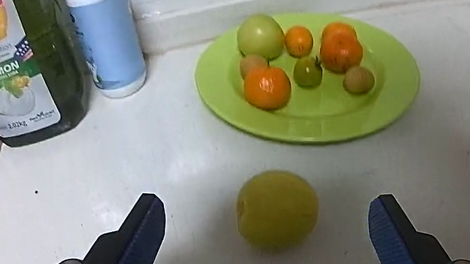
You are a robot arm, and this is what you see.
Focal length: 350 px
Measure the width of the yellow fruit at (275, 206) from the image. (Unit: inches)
1.9 in
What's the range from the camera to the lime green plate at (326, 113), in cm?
30.5 cm
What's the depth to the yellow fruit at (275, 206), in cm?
19.0 cm
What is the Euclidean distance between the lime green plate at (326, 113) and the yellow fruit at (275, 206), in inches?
5.3 in
